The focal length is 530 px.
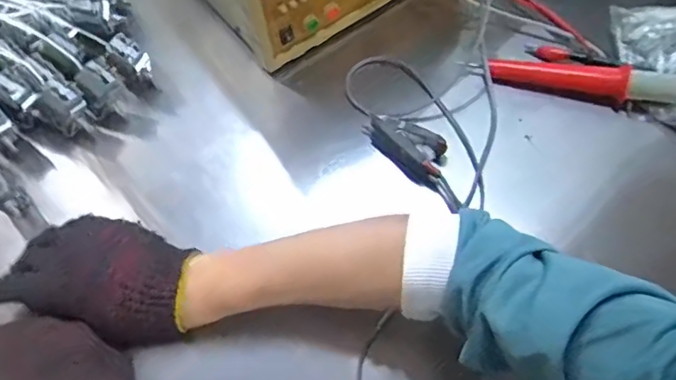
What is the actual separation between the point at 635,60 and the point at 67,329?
0.620 m

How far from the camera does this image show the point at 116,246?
474 mm

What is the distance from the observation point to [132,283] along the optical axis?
0.457 metres

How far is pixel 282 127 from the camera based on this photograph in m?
0.610

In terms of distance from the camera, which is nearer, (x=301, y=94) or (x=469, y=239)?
(x=469, y=239)

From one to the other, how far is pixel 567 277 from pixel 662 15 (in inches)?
16.77

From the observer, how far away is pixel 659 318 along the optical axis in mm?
280

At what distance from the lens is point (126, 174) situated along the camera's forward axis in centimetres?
57.5

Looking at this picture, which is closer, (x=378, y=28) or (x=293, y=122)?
(x=293, y=122)

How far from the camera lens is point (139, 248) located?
1.543 ft

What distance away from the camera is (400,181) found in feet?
1.767

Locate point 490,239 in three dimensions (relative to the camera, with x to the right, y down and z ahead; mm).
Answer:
(105, 34, 362)

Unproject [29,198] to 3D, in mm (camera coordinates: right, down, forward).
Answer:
(-310, 9, 563)

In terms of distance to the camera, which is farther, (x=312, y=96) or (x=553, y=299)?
(x=312, y=96)

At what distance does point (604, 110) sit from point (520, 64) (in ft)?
0.343

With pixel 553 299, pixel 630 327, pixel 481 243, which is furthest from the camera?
pixel 481 243

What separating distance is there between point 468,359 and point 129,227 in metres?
0.316

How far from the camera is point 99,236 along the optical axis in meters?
0.484

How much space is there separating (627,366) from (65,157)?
1.820 feet

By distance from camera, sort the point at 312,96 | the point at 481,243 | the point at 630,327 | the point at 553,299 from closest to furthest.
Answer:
the point at 630,327, the point at 553,299, the point at 481,243, the point at 312,96

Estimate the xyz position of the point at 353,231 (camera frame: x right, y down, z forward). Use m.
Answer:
(0.013, 0.031, 0.408)

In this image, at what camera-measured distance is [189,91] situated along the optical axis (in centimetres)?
61.6

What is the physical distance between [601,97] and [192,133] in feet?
1.474
